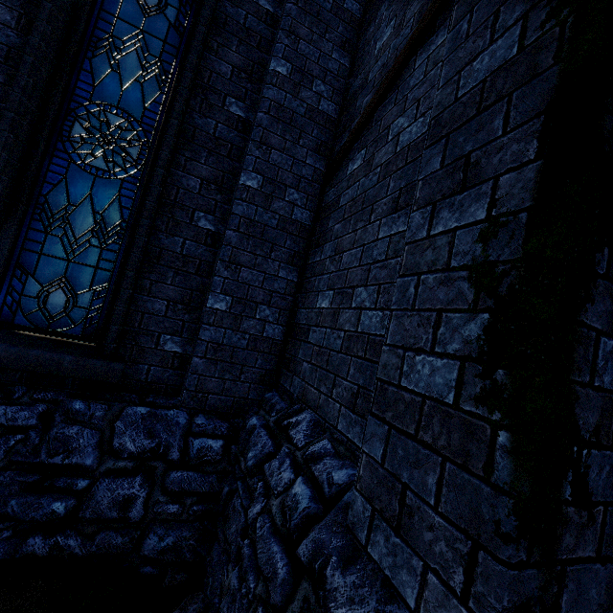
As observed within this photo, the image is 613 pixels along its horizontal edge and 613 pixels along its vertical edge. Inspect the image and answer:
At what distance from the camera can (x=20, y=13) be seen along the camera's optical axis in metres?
3.06

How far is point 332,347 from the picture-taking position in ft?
9.12

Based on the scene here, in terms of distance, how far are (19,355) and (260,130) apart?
11.3 ft

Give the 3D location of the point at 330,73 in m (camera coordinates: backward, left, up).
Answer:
(-4.00, -0.32, 3.04)

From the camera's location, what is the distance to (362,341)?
2.36 m

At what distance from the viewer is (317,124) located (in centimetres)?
393

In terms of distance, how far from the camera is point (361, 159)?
3234 millimetres

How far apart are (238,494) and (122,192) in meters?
3.52

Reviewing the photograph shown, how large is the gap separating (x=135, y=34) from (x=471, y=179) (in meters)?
4.54

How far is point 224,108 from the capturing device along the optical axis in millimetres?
3783

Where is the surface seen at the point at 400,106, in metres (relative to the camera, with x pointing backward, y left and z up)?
(-2.73, -0.84, 1.78)

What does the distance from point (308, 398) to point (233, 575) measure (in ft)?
4.55

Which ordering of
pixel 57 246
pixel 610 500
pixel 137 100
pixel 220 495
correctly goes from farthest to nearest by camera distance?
pixel 137 100 > pixel 57 246 > pixel 220 495 > pixel 610 500

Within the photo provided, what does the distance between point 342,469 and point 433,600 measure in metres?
0.90

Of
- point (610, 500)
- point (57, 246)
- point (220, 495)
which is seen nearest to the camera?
point (610, 500)

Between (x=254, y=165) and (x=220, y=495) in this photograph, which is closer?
(x=220, y=495)

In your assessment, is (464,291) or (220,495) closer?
(464,291)

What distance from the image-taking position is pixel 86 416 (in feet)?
9.86

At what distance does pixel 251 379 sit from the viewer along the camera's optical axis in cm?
361

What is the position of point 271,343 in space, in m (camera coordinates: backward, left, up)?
(-3.70, 0.42, -0.45)

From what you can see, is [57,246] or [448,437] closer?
[448,437]

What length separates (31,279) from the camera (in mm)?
3320

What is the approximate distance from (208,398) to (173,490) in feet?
2.98
